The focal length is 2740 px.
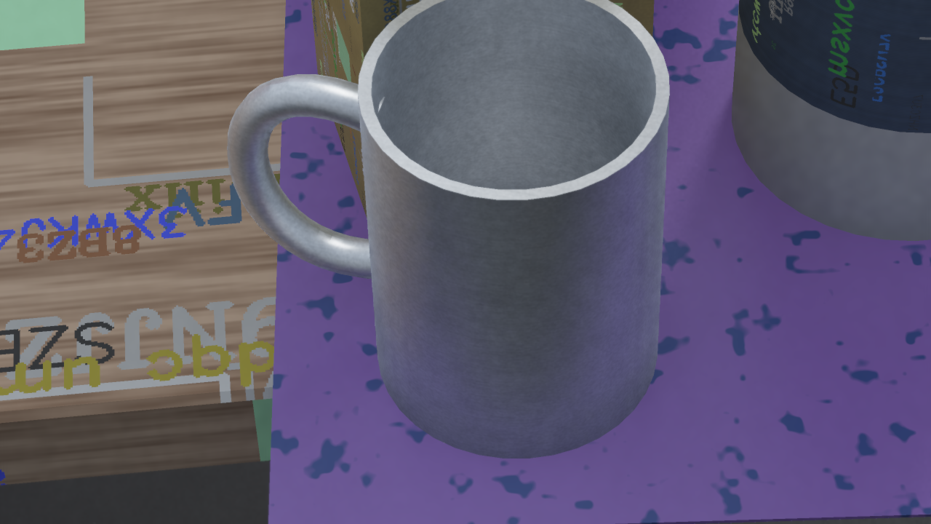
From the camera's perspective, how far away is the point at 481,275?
2.001ft

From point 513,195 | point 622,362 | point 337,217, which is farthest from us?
point 337,217

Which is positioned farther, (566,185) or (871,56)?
(871,56)

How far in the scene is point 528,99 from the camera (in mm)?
661

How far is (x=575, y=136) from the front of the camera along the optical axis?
26.21 inches

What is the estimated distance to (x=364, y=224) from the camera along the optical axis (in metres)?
0.710

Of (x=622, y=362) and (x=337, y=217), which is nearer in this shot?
(x=622, y=362)

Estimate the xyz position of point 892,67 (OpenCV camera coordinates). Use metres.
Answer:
(0.103, -0.047, 0.657)

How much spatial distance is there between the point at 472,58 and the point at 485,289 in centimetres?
6.5

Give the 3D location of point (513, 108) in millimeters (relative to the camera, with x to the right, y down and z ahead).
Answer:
(12, -37, 664)

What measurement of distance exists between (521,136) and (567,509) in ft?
0.304

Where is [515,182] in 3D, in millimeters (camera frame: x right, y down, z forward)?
(12, -20, 684)

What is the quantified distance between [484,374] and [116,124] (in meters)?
0.155

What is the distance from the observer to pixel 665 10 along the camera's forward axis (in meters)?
0.760

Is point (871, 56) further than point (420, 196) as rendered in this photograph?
Yes

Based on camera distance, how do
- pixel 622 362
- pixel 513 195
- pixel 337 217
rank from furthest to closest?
1. pixel 337 217
2. pixel 622 362
3. pixel 513 195

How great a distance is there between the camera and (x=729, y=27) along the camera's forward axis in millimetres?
755

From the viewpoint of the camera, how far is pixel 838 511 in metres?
0.647

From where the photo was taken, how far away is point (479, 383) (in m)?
0.639

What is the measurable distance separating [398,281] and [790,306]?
114 millimetres

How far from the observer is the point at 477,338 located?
62.7 cm

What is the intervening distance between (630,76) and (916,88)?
0.076 metres

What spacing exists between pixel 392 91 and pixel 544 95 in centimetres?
4.3
